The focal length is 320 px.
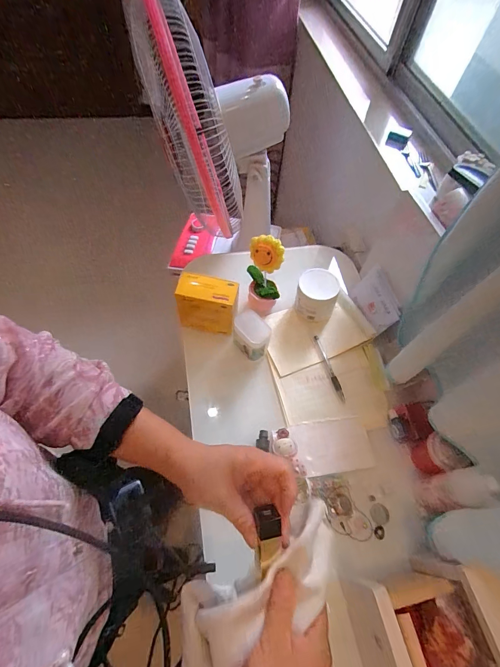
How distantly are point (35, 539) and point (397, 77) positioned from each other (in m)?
1.187

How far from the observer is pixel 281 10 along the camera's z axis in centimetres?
111.8

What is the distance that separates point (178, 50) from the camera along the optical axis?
1.556 ft

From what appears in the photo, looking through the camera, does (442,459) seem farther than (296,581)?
Yes

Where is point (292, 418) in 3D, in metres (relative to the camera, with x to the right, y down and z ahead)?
(0.073, 0.146, 0.551)

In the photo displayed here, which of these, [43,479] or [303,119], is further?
[303,119]

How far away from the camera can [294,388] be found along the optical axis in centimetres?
57.1

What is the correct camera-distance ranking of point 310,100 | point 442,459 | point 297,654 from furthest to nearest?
1. point 310,100
2. point 442,459
3. point 297,654

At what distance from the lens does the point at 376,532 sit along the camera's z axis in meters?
0.462

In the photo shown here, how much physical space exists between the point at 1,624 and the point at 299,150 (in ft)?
4.503

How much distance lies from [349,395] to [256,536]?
32.7 cm

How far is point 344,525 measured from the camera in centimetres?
46.2

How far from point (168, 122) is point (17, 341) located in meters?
0.504

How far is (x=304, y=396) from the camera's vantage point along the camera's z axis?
56.5 centimetres

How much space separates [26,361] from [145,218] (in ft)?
1.545

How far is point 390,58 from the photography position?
834mm

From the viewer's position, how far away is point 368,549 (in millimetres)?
450

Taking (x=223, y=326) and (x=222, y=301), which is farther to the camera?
(x=223, y=326)

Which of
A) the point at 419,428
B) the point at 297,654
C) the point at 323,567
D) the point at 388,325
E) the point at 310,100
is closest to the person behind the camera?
the point at 297,654

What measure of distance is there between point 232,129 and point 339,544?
78.9 centimetres

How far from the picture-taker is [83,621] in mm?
290

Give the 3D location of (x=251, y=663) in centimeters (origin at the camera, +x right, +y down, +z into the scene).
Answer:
(0.1, 27.2, 26.5)

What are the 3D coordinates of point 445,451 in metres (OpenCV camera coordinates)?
(0.271, 0.164, 0.444)
